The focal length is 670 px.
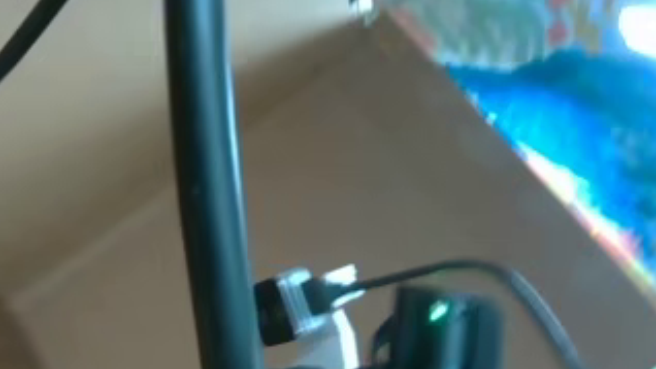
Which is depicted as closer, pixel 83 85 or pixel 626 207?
pixel 83 85

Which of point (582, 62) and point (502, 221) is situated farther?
point (582, 62)

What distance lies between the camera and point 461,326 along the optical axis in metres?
0.438

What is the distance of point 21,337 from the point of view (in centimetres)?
100.1

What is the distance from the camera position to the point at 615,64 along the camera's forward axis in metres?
2.702

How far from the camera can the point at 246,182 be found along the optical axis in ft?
3.439

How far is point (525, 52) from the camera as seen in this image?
2.747 m

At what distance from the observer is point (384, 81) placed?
106.2cm

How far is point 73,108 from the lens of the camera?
2.347 feet

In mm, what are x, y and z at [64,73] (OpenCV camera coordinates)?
(-270, -114, 657)

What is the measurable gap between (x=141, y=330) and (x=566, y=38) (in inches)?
89.11

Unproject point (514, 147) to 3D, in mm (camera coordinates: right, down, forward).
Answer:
(269, -55, 1014)

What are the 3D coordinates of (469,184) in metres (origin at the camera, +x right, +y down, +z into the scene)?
(0.202, -0.001, 1.009)

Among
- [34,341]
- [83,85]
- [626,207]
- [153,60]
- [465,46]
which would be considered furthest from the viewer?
[465,46]

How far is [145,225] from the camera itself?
1.051 m

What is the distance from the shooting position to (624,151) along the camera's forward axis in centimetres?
260.8

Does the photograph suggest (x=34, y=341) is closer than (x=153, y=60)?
No

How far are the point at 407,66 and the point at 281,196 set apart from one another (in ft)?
0.926

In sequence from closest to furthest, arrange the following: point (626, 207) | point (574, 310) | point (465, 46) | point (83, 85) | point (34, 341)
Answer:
1. point (83, 85)
2. point (574, 310)
3. point (34, 341)
4. point (626, 207)
5. point (465, 46)

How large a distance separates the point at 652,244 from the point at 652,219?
0.090 meters

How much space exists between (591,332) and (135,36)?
706 mm

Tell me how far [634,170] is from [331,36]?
192.9 centimetres

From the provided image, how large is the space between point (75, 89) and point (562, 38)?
2.419 metres
